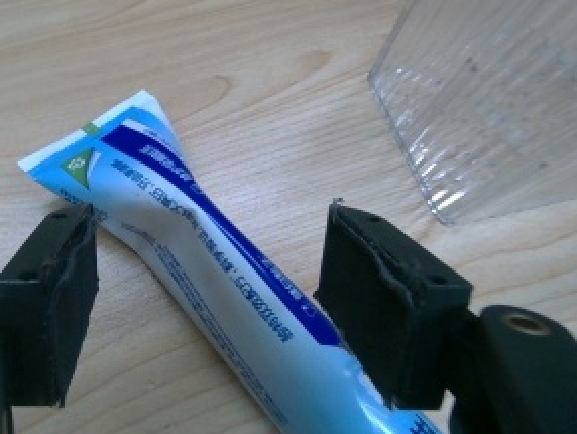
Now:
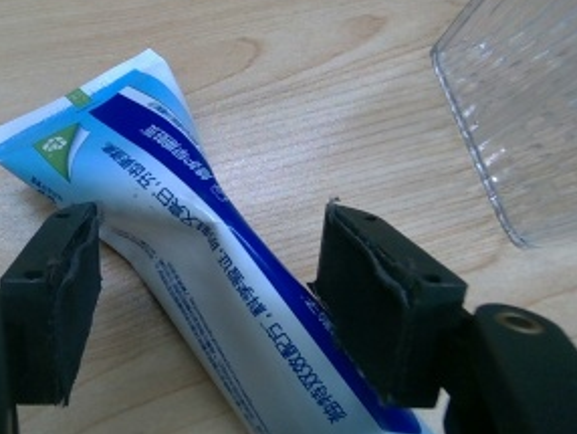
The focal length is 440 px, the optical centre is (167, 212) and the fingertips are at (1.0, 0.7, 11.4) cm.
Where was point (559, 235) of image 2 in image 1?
[476, 213]
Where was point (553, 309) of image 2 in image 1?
[473, 272]
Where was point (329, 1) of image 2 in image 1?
[284, 42]
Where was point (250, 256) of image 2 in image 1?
[227, 238]
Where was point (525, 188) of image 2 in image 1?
[447, 179]
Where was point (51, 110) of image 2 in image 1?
[71, 139]
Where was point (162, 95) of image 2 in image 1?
[154, 124]
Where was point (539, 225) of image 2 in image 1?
[460, 206]
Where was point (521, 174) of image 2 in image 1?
[443, 168]
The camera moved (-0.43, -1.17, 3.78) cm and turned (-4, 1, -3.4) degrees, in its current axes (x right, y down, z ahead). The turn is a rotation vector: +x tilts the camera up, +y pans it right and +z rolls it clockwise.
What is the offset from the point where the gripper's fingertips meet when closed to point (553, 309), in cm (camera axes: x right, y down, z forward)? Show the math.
In image 1: (473, 272)
Lens distortion: small
Without the rotation = (473, 272) rotated by (4, -1, 3.4) degrees = (456, 258)
Parallax in x = 456 - 553 = -97 px
Pixels from centre = 456 - 167 = 289 px
Depth = (focal length × move right - pixels from centre × move ahead) / parallax = (440 × (-0.43) - 289 × 3.78) / (-97) = (-189.2 - 1092.42) / (-97) = -1281.62 / (-97) = 13.2 cm
Right of the camera = (x - centre x) × depth / focal length = (553 - 167) × 13.2 / 440 = 11.6 cm
Down from the camera = (y - centre y) × depth / focal length = (309 - 212) × 13.2 / 440 = 2.9 cm
From the fingertips = (right, down, depth) - fingertips = (11.6, 2.9, 13.2) - (1.0, 0.7, 11.4) = (10.6, 2.2, 1.8) cm
Between the fingers? no
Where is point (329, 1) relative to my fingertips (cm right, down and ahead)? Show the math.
In image 1: (284, 42)
Lens distortion: small
Without the rotation = (284, 42) rotated by (4, -1, 3.4) degrees = (290, 14)
Parallax in x = 290 - 329 = -39 px
Pixels from centre = 290 - 167 = 123 px
Depth = (focal length × move right - pixels from centre × move ahead) / parallax = (440 × (-0.43) - 123 × 3.78) / (-39) = (-189.2 - 464.94) / (-39) = -654.14 / (-39) = 16.8 cm
Right of the camera = (x - centre x) × depth / focal length = (329 - 167) × 16.8 / 440 = 6.2 cm
Down from the camera = (y - centre y) × depth / focal length = (1 - 212) × 16.8 / 440 = -8.1 cm
From the fingertips = (right, down, depth) - fingertips = (6.2, -8.1, 16.8) - (1.0, 0.7, 11.4) = (5.2, -8.8, 5.4) cm
Between the fingers? no
